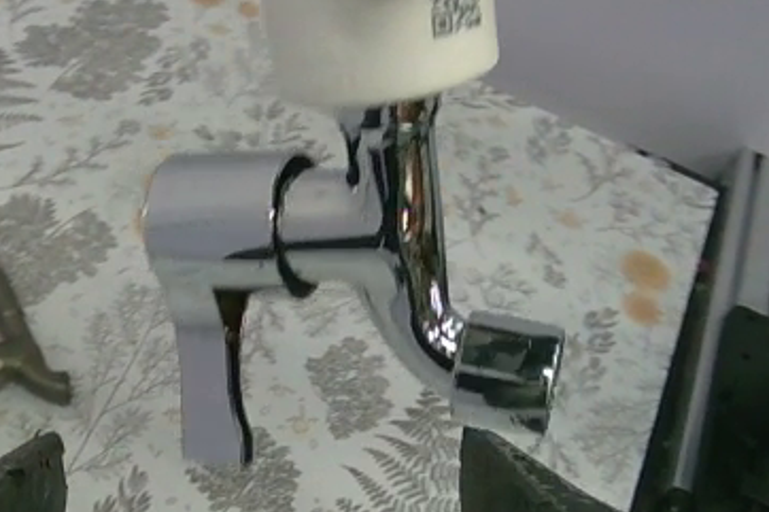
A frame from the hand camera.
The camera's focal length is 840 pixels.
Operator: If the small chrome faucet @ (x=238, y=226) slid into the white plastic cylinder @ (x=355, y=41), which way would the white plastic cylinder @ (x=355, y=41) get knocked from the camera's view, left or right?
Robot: right
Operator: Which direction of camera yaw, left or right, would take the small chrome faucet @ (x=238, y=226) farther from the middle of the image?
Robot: right
